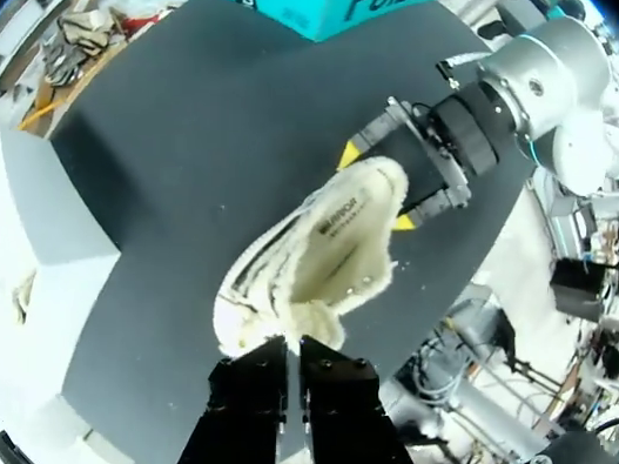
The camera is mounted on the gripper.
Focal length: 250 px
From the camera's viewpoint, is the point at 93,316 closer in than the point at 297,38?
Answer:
yep
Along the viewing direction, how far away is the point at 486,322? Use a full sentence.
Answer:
In this image, the depth of the point at 486,322 is roughly 828mm.
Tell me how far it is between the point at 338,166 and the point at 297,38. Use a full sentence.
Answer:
Measured in 3D, the distance from the point at 338,166 to the point at 297,38 is 212mm.
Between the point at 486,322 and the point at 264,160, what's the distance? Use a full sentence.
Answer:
The point at 486,322 and the point at 264,160 sit about 1100mm from each other.
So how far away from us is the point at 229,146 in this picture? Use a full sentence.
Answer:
From the viewpoint of this photo, the point at 229,146 is 268mm away.
